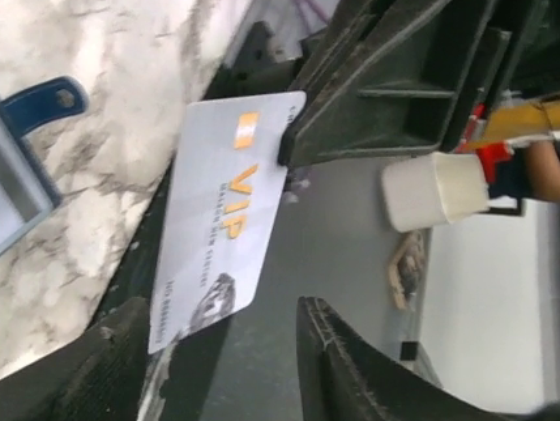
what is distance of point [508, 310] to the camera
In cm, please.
I'd estimate 246.8cm.
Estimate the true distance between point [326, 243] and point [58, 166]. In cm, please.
Roughly 37.2cm in a straight line.
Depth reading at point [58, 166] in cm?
33.0cm from the camera.
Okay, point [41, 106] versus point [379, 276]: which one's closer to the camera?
Point [41, 106] is closest.
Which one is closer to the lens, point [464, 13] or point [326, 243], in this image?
Point [464, 13] sits closer.
